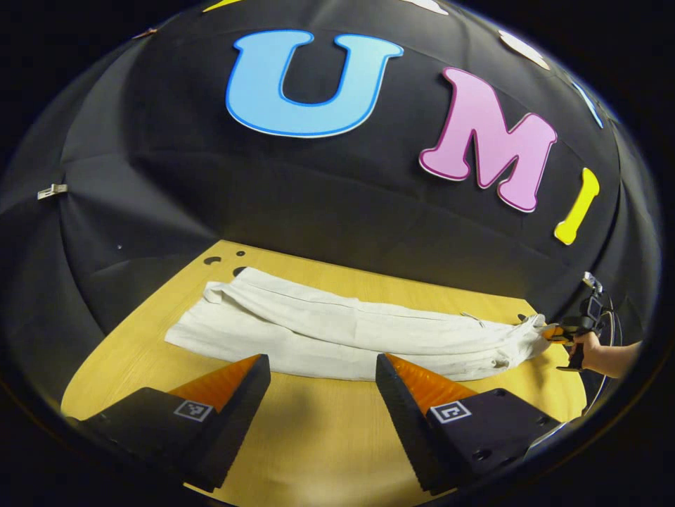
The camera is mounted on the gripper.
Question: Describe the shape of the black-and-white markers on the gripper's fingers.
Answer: The markers are roughly square.

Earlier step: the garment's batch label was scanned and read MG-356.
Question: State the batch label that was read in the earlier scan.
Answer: MG-356

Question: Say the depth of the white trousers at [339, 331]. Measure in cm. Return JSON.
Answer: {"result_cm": 35.9}

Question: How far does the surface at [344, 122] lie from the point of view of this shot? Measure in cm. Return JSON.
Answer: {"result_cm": 33.5}

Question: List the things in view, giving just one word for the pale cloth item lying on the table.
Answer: Garment

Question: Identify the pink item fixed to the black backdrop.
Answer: It is a cut-out of the letter M.

